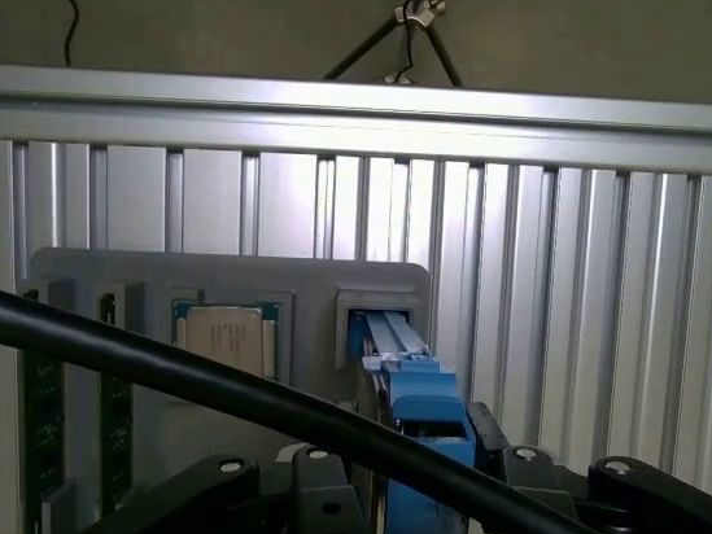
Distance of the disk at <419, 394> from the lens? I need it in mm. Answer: 113 mm
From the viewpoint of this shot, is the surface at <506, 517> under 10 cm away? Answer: yep
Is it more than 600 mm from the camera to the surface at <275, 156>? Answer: nope
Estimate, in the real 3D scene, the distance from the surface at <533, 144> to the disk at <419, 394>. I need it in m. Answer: 0.201 m
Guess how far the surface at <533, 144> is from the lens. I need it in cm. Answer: 27.1 cm
